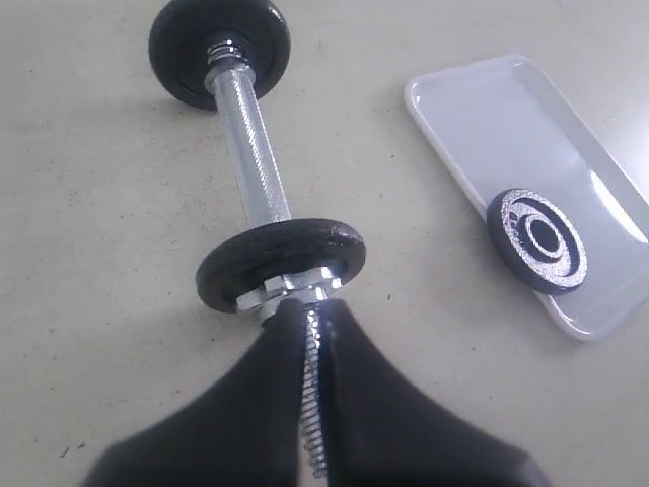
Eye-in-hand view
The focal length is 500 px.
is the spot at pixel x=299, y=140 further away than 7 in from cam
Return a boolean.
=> true
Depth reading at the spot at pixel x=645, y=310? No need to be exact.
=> 16 in
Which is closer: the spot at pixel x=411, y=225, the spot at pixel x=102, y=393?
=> the spot at pixel x=102, y=393
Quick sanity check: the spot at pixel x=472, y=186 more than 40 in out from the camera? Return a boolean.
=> false
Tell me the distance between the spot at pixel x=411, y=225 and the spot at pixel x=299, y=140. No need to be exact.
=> 4 in
